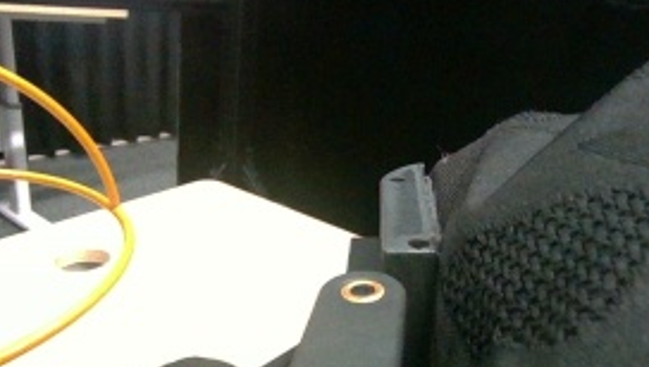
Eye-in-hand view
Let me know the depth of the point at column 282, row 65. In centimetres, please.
155.0

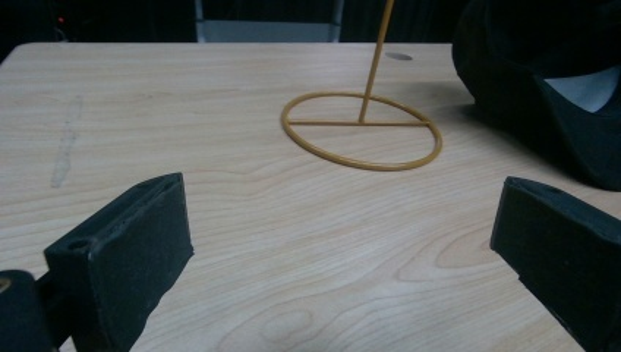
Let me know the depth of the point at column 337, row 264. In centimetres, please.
17.9

